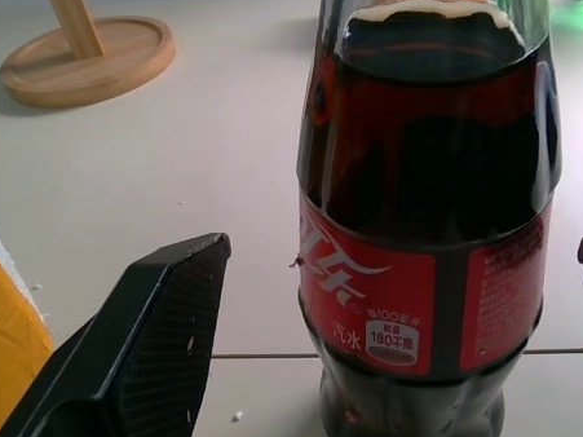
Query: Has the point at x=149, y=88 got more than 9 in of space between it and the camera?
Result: yes
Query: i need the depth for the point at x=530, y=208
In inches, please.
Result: 3 in
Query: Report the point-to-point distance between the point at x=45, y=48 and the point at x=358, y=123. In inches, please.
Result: 17 in
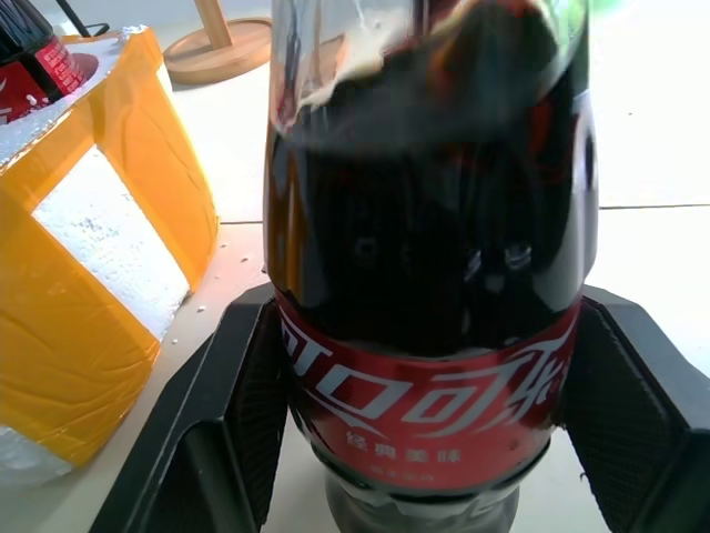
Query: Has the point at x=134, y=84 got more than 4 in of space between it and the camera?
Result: yes
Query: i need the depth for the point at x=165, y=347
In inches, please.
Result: 7 in
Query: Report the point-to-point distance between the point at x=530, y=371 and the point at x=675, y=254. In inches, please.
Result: 6 in
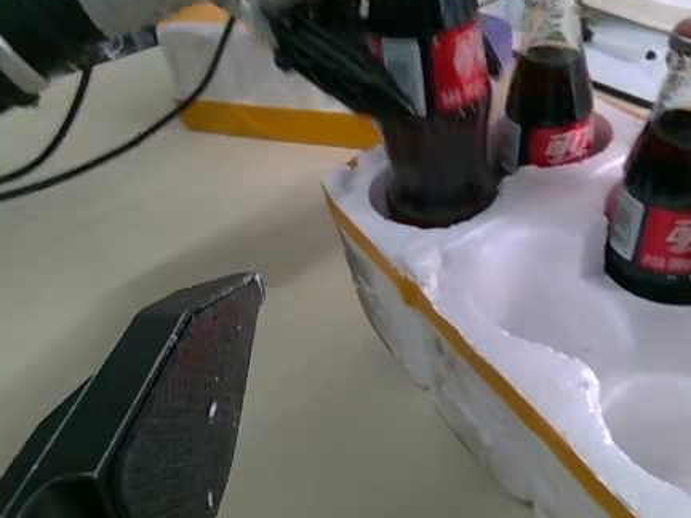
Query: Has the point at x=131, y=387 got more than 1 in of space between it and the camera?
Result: yes
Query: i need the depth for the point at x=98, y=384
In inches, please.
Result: 3 in
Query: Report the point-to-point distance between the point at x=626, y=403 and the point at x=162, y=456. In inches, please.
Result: 8 in
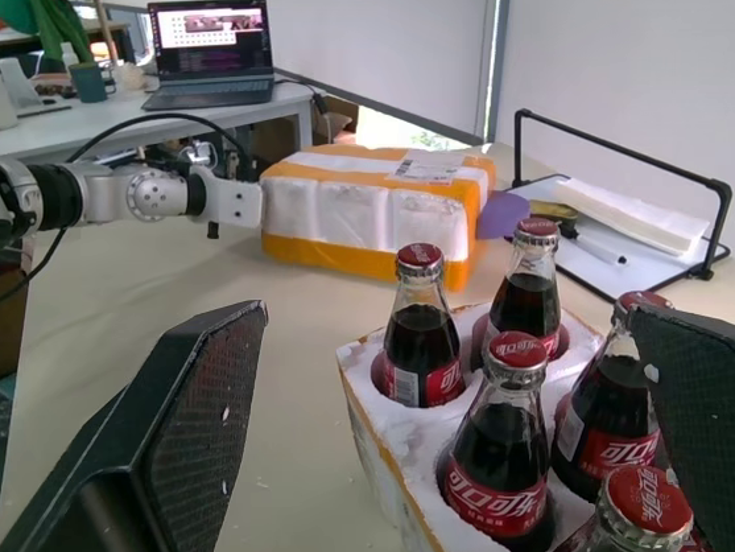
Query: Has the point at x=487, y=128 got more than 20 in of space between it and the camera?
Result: yes
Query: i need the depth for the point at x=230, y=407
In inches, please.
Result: 3 in
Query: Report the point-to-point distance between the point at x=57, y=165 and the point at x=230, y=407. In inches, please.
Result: 19 in
